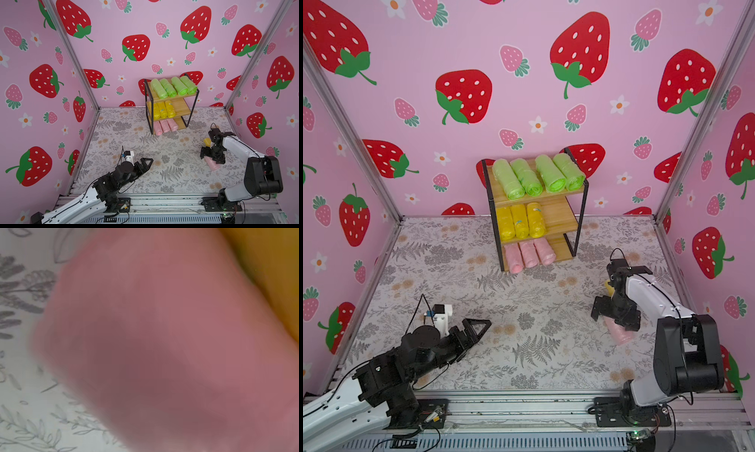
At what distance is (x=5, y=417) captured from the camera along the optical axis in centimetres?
14.7

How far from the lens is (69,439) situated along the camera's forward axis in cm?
14.6

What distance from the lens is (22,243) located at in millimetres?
115

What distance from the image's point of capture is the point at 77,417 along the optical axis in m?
0.14
